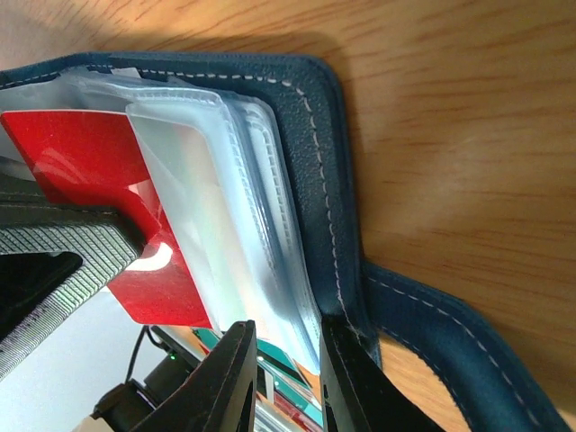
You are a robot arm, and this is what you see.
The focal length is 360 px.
The approach depth from the fingertips to the red card is about 1 centimeter.
Looking through the wrist camera, the vertical separation between the gripper's forward line and the red card is 5 centimeters up.
To bring the tool in line with the red card, nudge it left.
